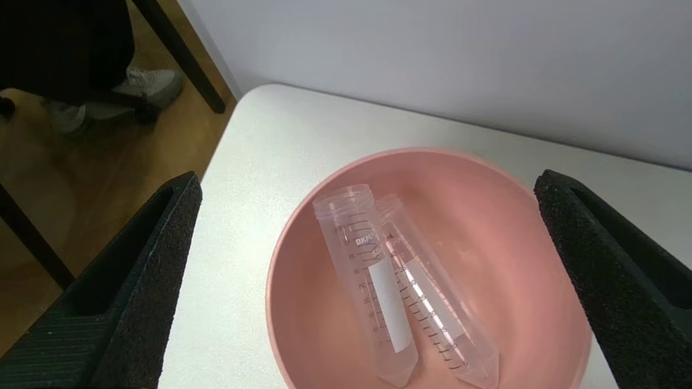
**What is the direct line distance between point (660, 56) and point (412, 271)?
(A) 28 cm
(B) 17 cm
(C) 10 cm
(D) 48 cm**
B

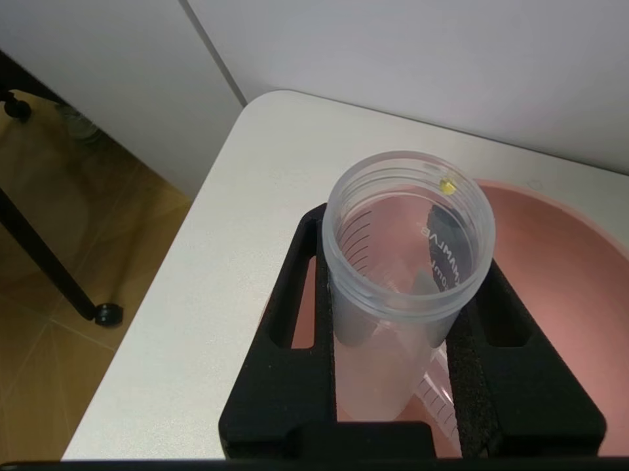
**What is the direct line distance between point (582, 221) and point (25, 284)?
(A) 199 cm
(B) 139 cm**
B

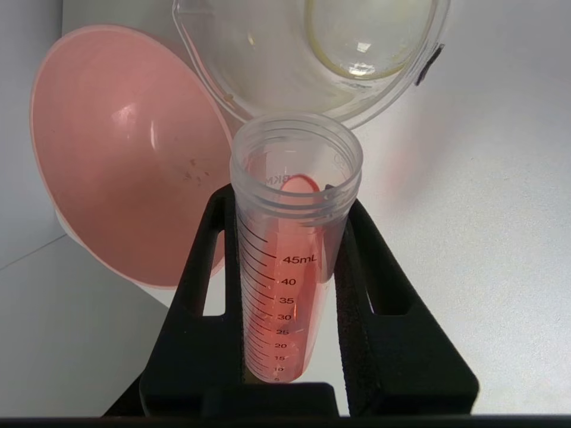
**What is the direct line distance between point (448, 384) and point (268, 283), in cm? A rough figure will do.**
6 cm

